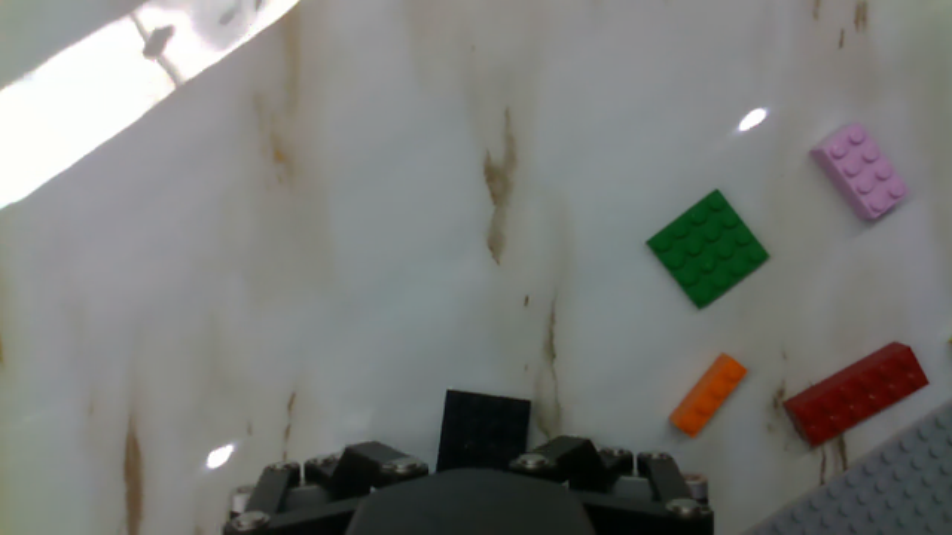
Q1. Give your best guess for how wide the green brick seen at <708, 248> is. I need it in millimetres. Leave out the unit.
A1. 32

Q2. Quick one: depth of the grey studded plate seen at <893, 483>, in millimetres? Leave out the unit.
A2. 253

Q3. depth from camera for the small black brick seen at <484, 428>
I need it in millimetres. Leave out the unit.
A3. 246

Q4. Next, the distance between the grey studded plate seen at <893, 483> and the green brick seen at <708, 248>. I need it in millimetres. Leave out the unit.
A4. 113

